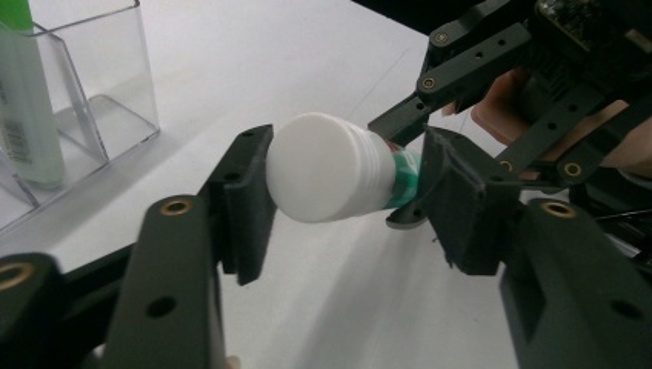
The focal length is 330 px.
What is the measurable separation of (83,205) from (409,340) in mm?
192

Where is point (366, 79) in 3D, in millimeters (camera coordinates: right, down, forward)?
(41, -106, 337)

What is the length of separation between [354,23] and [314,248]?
12.75 inches

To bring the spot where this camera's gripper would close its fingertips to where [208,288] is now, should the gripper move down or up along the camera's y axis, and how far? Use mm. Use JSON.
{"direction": "down", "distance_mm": 23}

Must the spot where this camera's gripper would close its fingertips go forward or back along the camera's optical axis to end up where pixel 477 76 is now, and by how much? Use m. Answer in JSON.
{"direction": "forward", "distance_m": 0.032}

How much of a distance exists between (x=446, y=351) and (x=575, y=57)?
5.95 inches

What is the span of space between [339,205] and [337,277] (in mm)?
115

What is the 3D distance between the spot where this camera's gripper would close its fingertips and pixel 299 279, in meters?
0.097

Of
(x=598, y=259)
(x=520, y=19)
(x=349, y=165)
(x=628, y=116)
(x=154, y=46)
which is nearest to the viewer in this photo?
(x=598, y=259)

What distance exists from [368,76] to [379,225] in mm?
182

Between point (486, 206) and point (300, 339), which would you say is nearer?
point (486, 206)

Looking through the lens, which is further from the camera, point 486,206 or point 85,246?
point 85,246

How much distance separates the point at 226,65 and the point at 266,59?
1.60 inches

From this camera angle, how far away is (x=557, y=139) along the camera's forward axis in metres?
0.124

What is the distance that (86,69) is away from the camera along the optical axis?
0.157m

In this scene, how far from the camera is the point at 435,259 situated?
0.704ft

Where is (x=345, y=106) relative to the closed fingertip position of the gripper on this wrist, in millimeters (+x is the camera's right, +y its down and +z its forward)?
(12, -64, 189)

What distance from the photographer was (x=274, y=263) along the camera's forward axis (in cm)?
18.7

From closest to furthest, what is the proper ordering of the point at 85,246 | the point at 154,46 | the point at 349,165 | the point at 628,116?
1. the point at 349,165
2. the point at 628,116
3. the point at 85,246
4. the point at 154,46

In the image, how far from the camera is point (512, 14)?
0.146 meters

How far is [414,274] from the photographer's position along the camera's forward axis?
204mm

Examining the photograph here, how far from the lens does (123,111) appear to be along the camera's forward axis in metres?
0.190

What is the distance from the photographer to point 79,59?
0.493 ft

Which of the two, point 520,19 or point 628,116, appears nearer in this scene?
point 628,116

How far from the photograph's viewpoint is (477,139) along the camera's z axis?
1.018ft

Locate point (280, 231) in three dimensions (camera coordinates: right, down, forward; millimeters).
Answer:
(-27, 28, 201)

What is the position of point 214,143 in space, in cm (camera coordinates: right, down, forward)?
(-7.8, -2.9, 23.3)
